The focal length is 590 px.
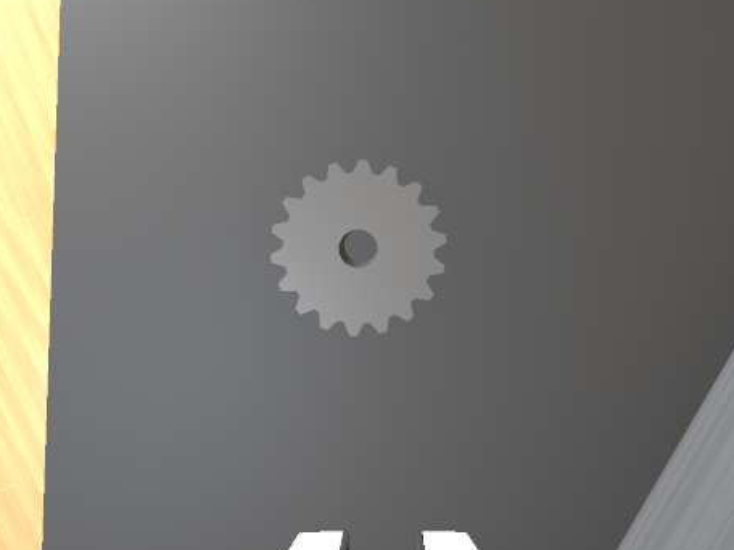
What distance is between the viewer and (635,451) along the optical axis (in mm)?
189

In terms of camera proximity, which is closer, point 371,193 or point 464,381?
point 371,193

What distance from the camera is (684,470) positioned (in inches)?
7.06

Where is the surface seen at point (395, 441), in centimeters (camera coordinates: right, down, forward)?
(0.9, 5.4, 19.1)

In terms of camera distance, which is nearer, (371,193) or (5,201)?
(371,193)

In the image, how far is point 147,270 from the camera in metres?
0.189

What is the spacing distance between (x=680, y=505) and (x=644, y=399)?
0.104 ft

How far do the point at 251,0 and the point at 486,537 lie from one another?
7.37 inches

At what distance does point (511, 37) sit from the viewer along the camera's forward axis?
17.9cm

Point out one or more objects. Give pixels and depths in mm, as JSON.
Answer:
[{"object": "gear", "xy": [322, 248], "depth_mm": 163}]

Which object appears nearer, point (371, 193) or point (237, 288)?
point (371, 193)

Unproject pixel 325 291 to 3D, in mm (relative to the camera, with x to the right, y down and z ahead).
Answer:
(-11, 5, 164)

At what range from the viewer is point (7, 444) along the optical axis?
0.196m

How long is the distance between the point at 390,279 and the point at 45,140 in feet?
0.394

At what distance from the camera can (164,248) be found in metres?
0.188

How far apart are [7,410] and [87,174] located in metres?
0.083

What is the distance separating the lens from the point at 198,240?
0.187m

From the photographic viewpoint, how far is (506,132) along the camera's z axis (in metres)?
0.181
